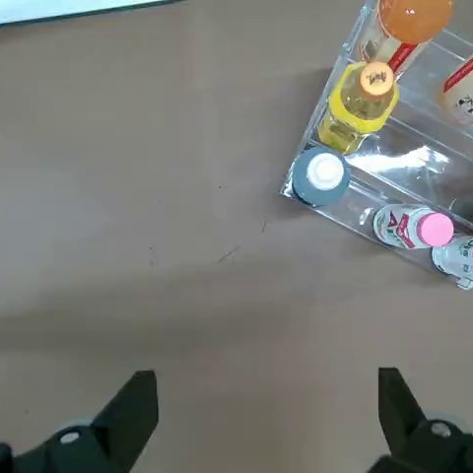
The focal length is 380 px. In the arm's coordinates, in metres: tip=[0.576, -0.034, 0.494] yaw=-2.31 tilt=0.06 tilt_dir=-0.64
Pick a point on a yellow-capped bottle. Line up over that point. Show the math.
Yellow-capped bottle: pixel (364, 98)
Where the gripper would land: (289, 255)
Error right in the image ~ 0.071 m
Error up in the image ~ 0.167 m
Image right, in the arm's axes = (cos(yaw), sin(yaw)) = (cos(-2.31), sin(-2.31)) = (-0.674, -0.739)
Image up, in the arm's axes = (-sin(yaw), cos(yaw)) = (0.739, -0.674)
Move = error right * image right + error up * image up = 0.071 * (-0.674, -0.739) + 0.167 * (0.739, -0.674) = (0.076, -0.165) m
New position = tip + move = (0.576, -0.034) + (0.076, -0.165) = (0.652, -0.199) m
Length of the move = sqrt(0.076**2 + (-0.165)**2) = 0.182 m
Lined up already (within 0.02 m)? 0.182 >= 0.02, so no
